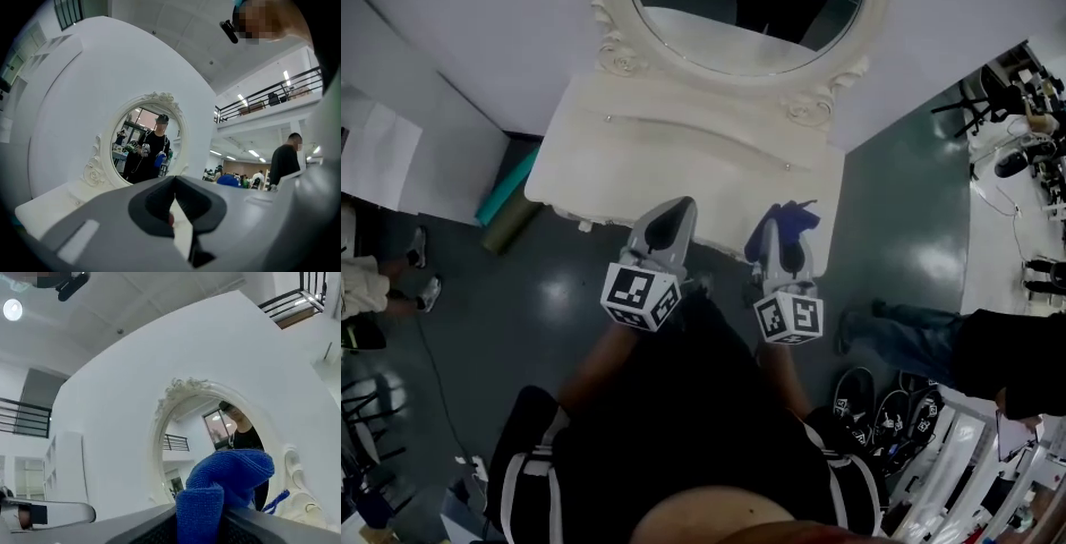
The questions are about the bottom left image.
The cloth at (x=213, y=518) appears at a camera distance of 6.7 centimeters.
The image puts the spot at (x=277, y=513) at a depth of 26.6 centimeters.
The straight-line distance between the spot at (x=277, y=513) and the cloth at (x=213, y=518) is 40.6 centimeters.
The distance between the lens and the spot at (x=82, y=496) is 104.5 centimeters.
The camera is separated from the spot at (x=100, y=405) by 123.7 centimeters.
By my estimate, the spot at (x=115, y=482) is 85.9 centimeters from the camera.
